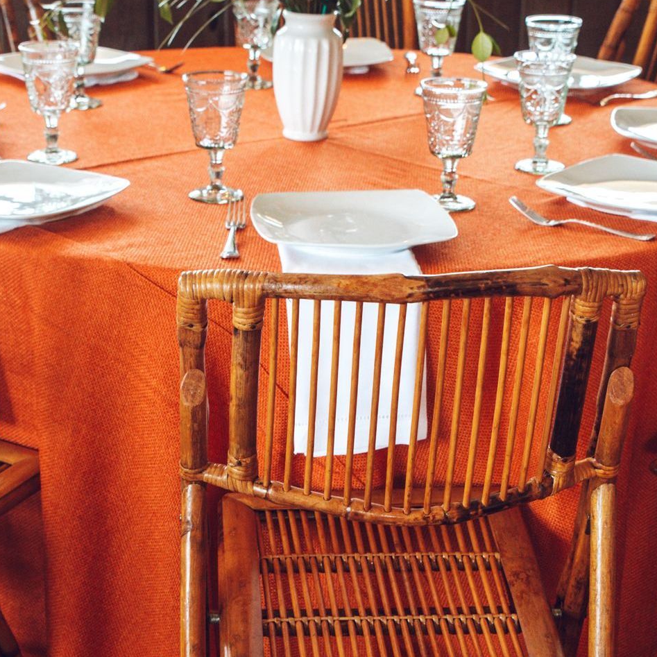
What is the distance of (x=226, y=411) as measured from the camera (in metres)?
1.75

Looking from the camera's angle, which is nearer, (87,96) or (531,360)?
(531,360)

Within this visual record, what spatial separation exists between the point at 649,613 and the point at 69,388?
2.86 ft

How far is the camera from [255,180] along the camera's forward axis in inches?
81.0

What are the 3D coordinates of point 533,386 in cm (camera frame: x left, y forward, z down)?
(-21, 144, 6)

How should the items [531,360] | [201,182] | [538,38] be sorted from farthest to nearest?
[538,38] > [201,182] > [531,360]

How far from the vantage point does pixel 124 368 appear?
1.74m

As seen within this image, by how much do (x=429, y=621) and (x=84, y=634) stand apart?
55 cm

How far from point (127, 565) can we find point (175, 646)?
5.0 inches

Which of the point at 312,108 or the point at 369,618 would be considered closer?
the point at 369,618

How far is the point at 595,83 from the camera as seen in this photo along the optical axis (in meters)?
2.56

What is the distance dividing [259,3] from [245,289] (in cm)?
139

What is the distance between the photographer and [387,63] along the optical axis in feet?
9.35

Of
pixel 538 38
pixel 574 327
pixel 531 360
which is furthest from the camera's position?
pixel 538 38

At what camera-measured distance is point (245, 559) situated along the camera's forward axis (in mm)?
1636

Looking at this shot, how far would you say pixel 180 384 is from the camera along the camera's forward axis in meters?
1.51

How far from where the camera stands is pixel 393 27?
341 centimetres

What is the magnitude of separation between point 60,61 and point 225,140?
11.8 inches

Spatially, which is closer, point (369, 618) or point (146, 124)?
point (369, 618)

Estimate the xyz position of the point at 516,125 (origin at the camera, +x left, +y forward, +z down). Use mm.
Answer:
(-327, 2403, -354)

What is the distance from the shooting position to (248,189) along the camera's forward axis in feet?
6.59

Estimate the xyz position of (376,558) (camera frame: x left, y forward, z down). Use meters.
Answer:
(-0.06, 1.67, 0.28)

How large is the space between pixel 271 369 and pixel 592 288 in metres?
0.37
